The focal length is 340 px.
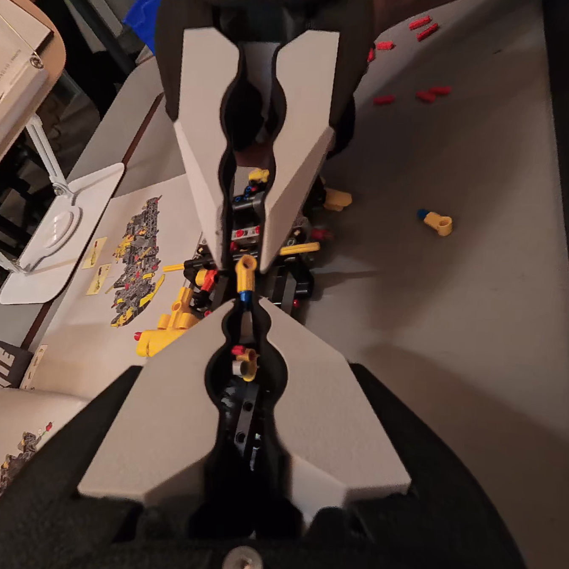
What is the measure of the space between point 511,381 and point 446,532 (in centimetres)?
12.2

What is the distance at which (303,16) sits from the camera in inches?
6.49

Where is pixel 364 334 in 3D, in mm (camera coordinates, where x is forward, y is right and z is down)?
(195, 43, 30)

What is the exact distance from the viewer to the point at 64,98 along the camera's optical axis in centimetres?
379.4

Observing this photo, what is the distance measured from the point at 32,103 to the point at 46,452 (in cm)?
43.7

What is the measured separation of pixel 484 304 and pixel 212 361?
0.146 metres

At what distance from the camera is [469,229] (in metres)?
0.206

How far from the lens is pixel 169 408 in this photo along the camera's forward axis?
2.97 inches

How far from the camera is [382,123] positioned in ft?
0.941

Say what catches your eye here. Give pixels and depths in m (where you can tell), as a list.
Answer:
- small yellow connector (246, 273): 0.142 m
- pale worktop (460, 321): 0.179 m
- partly built lego model (240, 242)
- blue pin (423, 214): 0.217 m

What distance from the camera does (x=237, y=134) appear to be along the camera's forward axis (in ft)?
0.623

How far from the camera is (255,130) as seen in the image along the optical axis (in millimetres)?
200

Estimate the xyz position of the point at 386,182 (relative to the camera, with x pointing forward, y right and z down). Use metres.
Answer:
(0.253, 0.066, -0.066)

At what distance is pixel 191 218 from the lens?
0.335m
